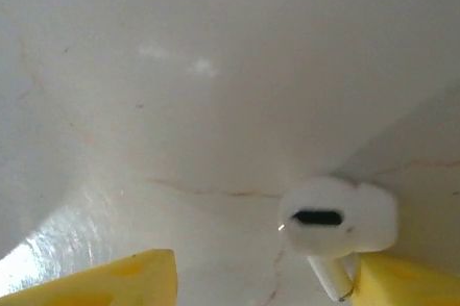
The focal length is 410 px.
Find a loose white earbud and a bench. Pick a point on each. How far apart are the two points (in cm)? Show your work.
Loose white earbud: pixel (336, 220), depth ≈ 8.1 cm
Bench: pixel (189, 29), depth ≈ 7.7 cm
Difference in the image plane ≈ 4.7 cm
Depth difference = 8.1 - 7.7 = 0.4 cm
Total distance = √(difference in the image plane² + depth difference²) = √(4.7² + 0.4²) = 4.7 cm
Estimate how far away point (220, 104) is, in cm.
8.3
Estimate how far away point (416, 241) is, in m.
0.08
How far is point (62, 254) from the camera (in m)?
0.14
